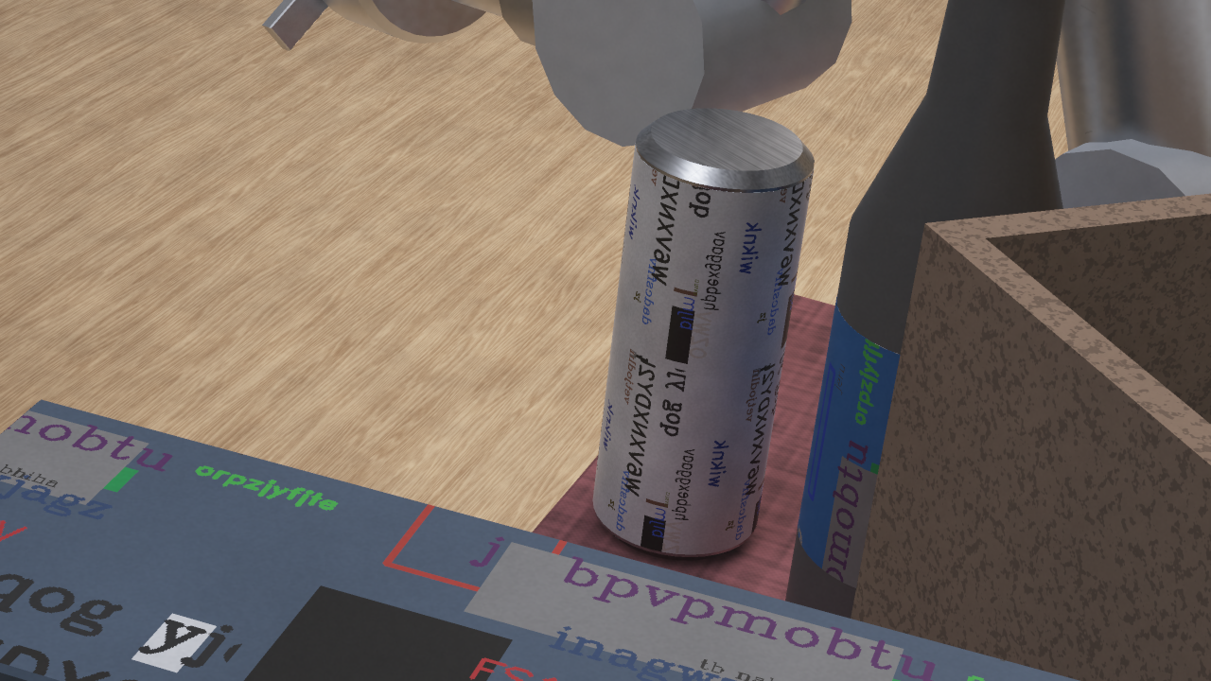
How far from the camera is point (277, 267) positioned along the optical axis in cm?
217.9

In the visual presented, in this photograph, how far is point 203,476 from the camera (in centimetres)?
32.5

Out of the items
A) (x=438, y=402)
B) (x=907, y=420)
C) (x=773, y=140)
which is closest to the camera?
(x=907, y=420)

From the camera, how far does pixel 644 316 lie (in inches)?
26.77

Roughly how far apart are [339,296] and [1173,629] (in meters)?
1.80

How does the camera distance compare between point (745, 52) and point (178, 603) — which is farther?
point (745, 52)

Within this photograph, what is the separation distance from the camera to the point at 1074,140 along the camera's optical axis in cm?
69.1

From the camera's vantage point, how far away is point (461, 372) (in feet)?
6.69

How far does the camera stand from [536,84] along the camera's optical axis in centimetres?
264.6

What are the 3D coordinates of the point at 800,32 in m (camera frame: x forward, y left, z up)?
(0.733, -0.062, 0.098)

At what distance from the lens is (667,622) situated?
30.5cm

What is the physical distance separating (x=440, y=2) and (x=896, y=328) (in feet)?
1.02

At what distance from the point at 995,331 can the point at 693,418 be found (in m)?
0.28

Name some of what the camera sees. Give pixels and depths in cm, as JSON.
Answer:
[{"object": "can", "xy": [700, 330], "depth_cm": 67.4}]

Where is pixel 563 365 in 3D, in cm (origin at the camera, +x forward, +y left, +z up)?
(206.8, 3.8, -2.3)

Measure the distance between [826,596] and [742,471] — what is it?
0.07 meters

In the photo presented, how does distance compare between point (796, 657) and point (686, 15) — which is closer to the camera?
point (796, 657)

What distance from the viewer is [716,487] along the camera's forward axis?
0.70 meters
